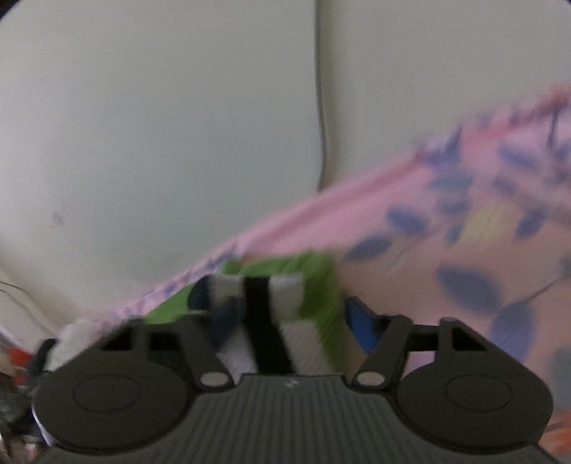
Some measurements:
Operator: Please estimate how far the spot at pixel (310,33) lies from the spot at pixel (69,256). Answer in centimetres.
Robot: 64.6 cm
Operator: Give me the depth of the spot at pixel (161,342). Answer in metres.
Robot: 0.077 m
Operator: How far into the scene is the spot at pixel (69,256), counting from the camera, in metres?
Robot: 0.466 m
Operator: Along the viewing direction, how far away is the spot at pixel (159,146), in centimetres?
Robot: 25.8 cm
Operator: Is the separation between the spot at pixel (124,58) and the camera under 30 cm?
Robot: yes
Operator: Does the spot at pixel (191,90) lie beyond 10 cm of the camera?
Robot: yes
